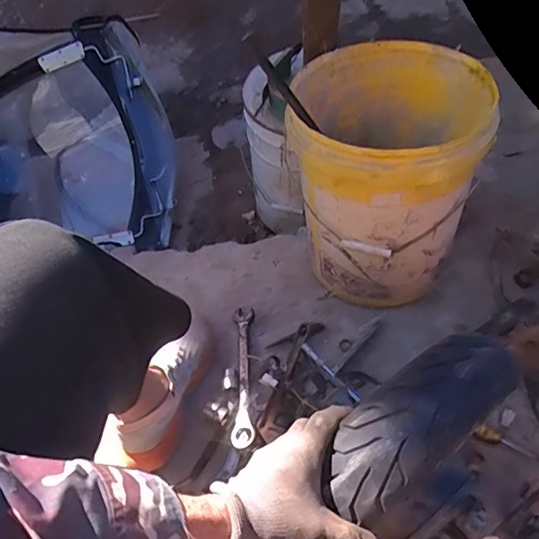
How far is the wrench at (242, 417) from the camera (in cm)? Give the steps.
Edges: (243, 308), (242, 450)
Actual size parallel to the image plane ≈ 24.4 cm
Size in the image = √((243 - 242)² + (450 - 308)²) = 142 px
Focal length ≈ 500 px
Depth = focal length · actual size / size in the image = 500 · 24.4 / 142 = 85.9 cm
